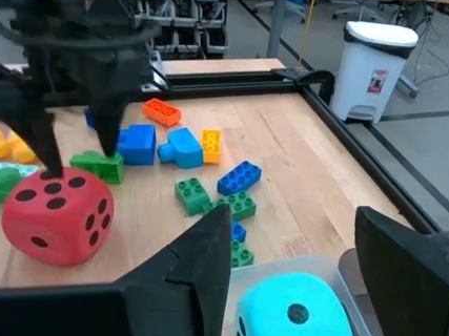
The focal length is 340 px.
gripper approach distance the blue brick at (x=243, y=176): 35 centimeters
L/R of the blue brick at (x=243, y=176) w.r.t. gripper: left
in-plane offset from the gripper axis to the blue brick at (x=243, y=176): left 4 centimeters, down 13 centimeters
